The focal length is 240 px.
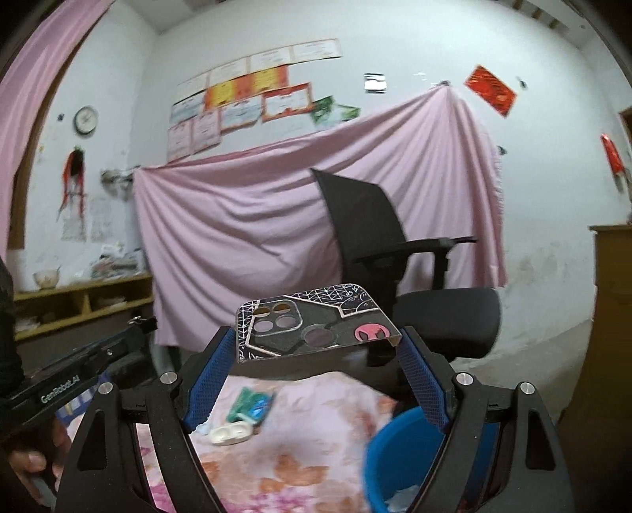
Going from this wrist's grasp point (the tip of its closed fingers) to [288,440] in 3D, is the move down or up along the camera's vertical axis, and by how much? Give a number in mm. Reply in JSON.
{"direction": "down", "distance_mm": 166}

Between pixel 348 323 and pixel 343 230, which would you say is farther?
pixel 343 230

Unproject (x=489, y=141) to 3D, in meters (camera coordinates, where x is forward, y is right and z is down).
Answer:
(0.791, 0.810, -0.559)

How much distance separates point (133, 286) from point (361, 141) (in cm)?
139.7

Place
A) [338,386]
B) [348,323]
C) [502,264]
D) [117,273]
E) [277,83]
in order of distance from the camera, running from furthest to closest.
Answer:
1. [277,83]
2. [117,273]
3. [502,264]
4. [338,386]
5. [348,323]

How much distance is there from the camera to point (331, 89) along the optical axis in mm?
1041

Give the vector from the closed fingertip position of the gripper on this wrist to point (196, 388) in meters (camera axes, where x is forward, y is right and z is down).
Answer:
(-0.062, -0.040, 0.006)

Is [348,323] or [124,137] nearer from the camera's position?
[348,323]

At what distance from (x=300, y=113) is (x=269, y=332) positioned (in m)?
1.250

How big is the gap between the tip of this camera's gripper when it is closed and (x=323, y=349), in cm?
3.3

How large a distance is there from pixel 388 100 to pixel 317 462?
1379 millimetres

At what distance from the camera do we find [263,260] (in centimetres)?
106.8

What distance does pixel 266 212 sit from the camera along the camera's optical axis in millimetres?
1060

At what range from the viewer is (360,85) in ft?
3.340

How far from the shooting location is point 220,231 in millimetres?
1093

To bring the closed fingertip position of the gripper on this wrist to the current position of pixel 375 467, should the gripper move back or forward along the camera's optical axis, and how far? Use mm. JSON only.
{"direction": "forward", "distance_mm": 78}

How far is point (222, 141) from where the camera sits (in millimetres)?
1138

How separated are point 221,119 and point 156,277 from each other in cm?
94.6

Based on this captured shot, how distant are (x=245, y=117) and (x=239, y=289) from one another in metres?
0.916

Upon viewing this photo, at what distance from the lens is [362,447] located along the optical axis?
0.736 feet

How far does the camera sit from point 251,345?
0.102 metres

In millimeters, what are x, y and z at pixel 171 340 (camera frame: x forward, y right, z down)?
(1140, -796, 438)

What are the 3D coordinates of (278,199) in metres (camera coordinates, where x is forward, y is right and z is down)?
(1.055, -0.156, -0.281)

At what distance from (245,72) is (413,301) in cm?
153.3

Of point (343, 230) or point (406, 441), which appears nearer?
point (406, 441)

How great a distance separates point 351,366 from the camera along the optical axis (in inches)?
43.37

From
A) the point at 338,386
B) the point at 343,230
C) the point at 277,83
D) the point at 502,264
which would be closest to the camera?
the point at 338,386
